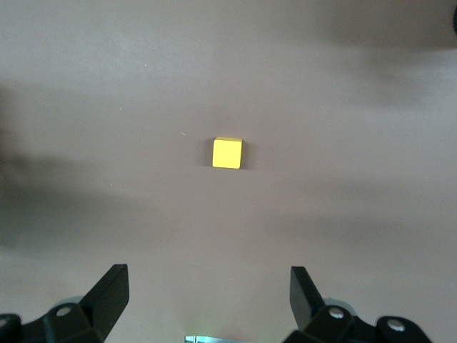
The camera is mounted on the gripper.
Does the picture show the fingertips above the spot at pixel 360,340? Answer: Yes.
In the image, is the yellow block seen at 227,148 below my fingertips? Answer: No.
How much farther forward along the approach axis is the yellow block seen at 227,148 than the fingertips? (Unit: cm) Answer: 33.8 centimetres.
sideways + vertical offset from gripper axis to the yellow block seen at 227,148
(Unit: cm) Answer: Right: 0.9 centimetres, up: 6.4 centimetres.
